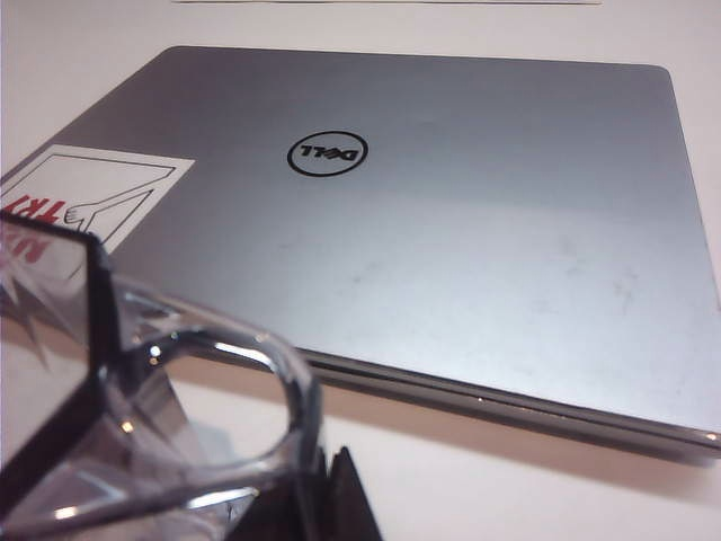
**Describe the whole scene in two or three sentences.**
A closed silver Dell laptop lies on a white surface, with a white sticker showing red lettering and a line drawing on its lid. In the lower left foreground, a clear plastic object with a rounded opening and a dark edge partly blocks the view.

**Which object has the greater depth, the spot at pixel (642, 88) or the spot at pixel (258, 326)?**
the spot at pixel (642, 88)

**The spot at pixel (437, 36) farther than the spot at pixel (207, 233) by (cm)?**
17.9 cm

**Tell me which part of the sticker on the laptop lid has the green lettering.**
The lettering on the sticker is red, not green.

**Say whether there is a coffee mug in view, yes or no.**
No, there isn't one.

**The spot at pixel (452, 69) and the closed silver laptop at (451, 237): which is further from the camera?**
the spot at pixel (452, 69)

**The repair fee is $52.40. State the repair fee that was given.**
The repair fee is $52.40.

